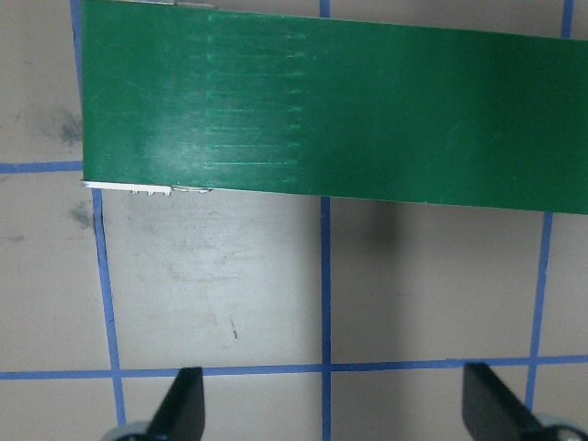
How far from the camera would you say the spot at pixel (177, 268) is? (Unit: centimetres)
Close to 46.6cm.
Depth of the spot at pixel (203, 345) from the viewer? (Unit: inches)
About 19.0in from the camera.
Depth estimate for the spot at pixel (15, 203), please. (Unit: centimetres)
44.9cm.
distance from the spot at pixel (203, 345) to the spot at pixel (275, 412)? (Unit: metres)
I get 0.117m.
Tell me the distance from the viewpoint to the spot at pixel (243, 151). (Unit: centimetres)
I'd estimate 37.3cm.
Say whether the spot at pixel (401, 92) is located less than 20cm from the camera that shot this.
Nope.
